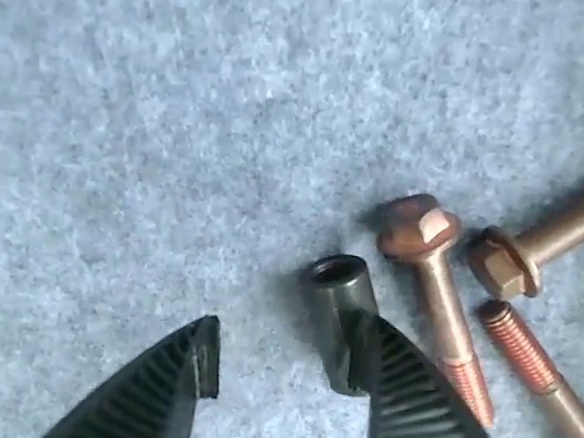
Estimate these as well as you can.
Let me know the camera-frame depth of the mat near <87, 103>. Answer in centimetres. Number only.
12.5
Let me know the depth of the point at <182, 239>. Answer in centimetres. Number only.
14.0
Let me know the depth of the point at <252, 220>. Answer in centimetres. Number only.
14.1
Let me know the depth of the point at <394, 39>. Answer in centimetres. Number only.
13.3
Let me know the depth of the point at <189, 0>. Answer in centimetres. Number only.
12.2
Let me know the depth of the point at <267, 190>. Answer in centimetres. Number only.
13.9
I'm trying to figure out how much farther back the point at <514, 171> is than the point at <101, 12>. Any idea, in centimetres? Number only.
2.9
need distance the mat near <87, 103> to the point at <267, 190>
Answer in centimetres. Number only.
5.0
